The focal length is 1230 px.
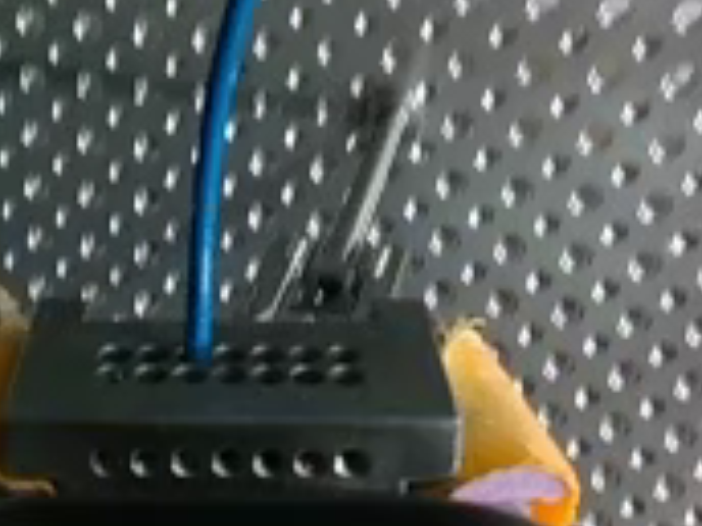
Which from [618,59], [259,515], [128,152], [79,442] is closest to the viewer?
[259,515]

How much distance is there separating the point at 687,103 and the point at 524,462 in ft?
0.867

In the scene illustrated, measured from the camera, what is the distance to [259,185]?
0.397 meters

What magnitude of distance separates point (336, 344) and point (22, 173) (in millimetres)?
306

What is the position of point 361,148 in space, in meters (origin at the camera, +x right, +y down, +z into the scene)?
(0.003, -0.036, 0.387)

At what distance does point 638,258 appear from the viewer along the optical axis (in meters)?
0.393

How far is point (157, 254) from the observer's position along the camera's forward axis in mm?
416

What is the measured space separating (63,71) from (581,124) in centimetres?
16.4

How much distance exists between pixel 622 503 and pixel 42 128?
232 mm

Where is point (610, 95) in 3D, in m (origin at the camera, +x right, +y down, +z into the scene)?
(0.075, -0.049, 0.369)

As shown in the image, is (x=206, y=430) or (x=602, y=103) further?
(x=602, y=103)

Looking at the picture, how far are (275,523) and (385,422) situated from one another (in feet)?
0.106

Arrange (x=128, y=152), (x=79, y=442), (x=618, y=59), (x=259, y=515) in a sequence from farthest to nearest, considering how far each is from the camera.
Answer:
(x=128, y=152), (x=618, y=59), (x=79, y=442), (x=259, y=515)

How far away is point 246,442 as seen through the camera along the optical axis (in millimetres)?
115

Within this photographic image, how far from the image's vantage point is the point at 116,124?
0.397 meters

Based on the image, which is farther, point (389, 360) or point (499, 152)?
point (499, 152)

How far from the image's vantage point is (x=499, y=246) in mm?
396

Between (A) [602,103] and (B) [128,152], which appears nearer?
(A) [602,103]

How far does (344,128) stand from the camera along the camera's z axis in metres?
0.385

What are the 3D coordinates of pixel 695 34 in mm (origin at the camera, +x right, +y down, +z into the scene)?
(96, -65, 357)

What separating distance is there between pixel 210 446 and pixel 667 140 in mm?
288

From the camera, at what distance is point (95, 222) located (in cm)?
41.3

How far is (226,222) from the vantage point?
15.98 inches
